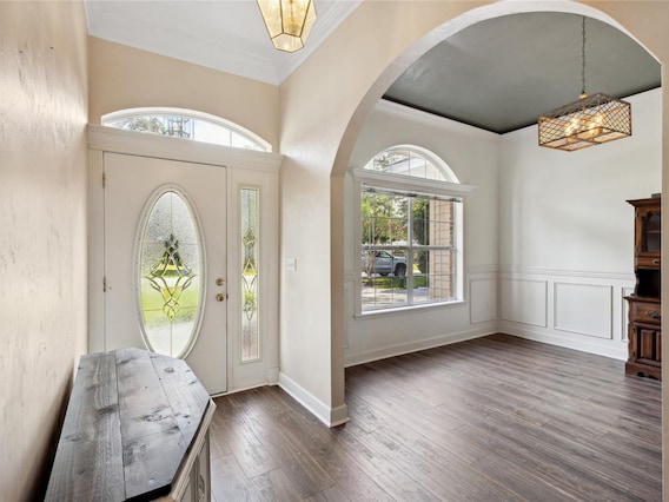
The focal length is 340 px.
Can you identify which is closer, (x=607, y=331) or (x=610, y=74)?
(x=610, y=74)

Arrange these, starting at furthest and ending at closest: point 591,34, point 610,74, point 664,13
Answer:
1. point 610,74
2. point 591,34
3. point 664,13

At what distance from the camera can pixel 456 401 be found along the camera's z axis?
3.05m

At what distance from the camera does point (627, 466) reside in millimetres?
2121

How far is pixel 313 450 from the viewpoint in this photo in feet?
7.57

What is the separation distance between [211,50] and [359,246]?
250 cm

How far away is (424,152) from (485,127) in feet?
4.07

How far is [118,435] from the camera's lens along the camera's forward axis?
1103 millimetres

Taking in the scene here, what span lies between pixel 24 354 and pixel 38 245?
1.10 feet

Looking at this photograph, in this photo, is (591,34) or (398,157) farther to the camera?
(398,157)

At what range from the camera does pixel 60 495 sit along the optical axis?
0.83m

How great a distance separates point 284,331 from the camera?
335 centimetres

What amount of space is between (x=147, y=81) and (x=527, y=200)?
5.06 m

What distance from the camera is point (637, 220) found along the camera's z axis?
3636 mm

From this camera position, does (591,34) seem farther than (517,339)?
No

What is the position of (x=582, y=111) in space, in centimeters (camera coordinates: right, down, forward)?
(194, -109, 263)

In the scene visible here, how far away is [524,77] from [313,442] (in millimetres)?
4100

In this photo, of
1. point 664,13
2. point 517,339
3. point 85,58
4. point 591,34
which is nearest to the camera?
point 664,13

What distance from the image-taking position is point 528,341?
497 centimetres

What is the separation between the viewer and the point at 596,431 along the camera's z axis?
8.26 ft

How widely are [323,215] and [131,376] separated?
65.6 inches

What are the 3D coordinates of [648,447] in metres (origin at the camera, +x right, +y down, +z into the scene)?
(2.15, 1.34, 2.30)

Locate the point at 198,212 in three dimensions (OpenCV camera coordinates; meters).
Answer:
(-1.22, -0.35, 3.07)
